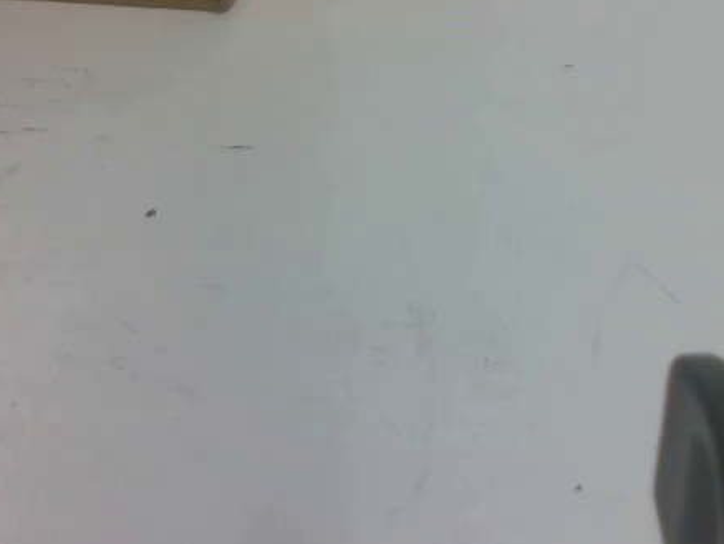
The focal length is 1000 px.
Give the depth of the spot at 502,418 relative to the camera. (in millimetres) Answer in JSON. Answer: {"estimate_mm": 281}
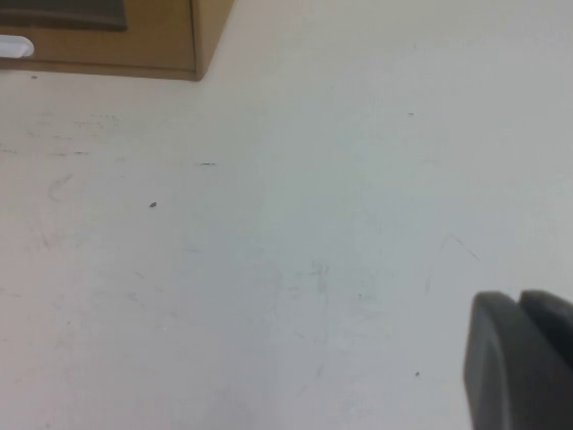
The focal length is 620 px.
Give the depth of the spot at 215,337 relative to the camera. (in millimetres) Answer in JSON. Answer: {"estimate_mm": 276}
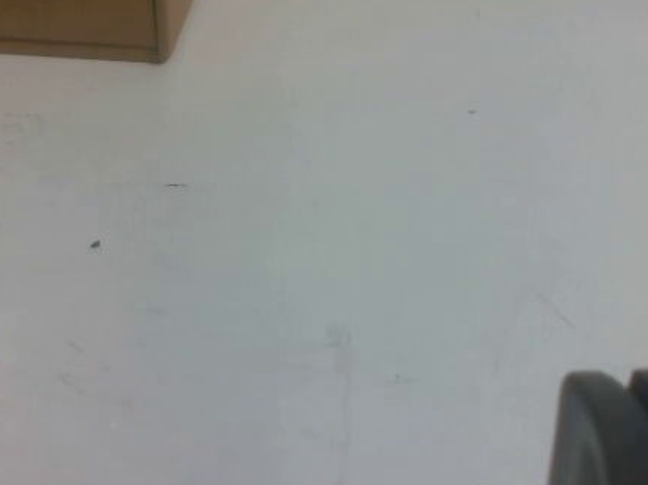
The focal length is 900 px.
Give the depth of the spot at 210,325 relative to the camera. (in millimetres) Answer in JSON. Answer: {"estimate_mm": 310}
